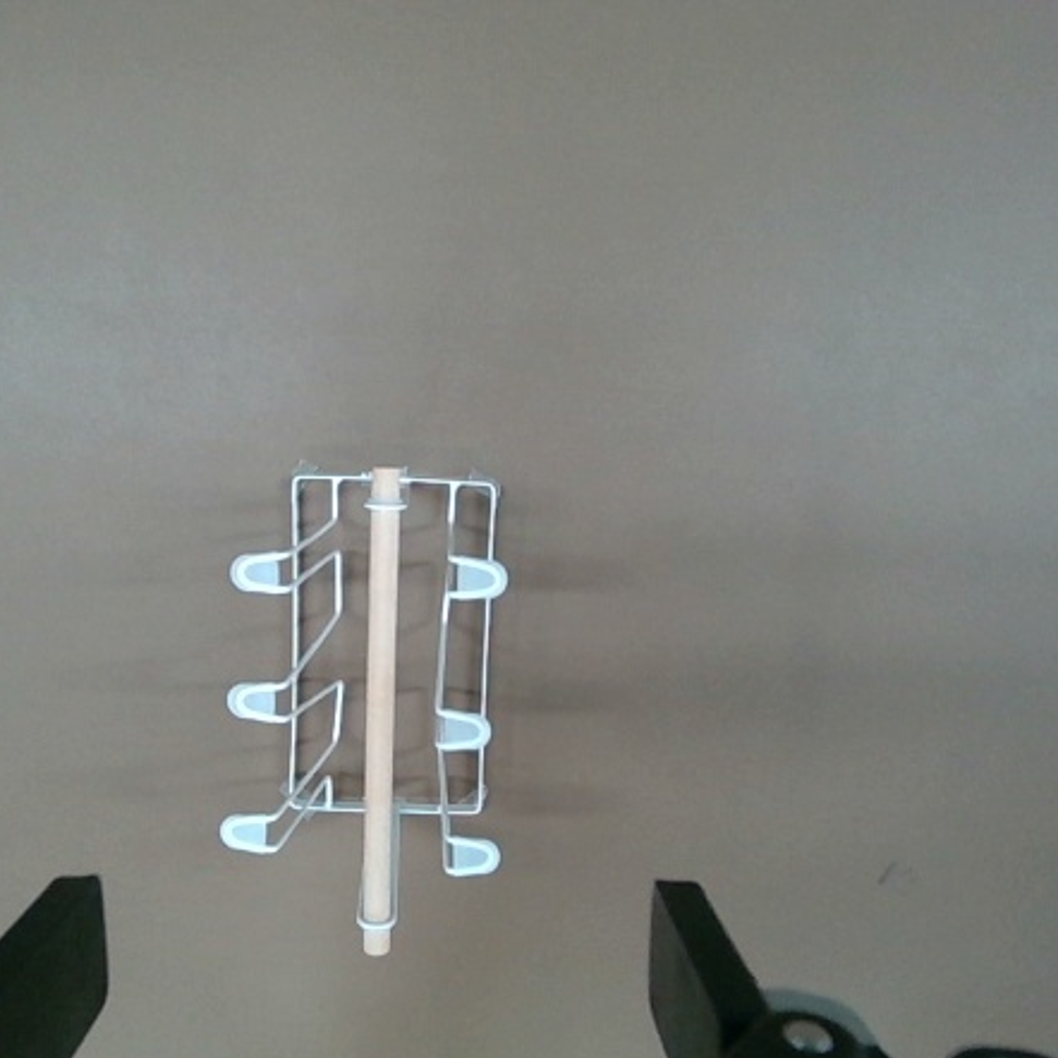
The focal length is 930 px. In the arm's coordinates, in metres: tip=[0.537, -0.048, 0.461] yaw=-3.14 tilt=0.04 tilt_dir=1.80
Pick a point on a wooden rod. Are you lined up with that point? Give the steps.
Wooden rod: at (377, 884)
Going straight down, the gripper lands at: (415, 593)
Offset right in the picture: about -0.020 m
Offset up in the picture: about -0.127 m
Picture right, in the arm's axes = (cos(yaw), sin(yaw)) = (cos(-3.14), sin(-3.14)) = (-1.000, -0.002)
Picture up, in the arm's axes = (-sin(yaw), cos(yaw)) = (0.002, -1.000)
Move = offset right * picture right + offset up * picture up = -0.020 * (-1.000, -0.002) + (-0.127) * (0.002, -1.000) = (0.020, 0.127) m
Goal = tip + move = (0.537, -0.048) + (0.020, 0.127) = (0.557, 0.079) m
Distance to move = sqrt(0.020^2 + 0.127^2) = 0.129 m
Lined up (within 0.02 m)? 0.129 >= 0.02, so no
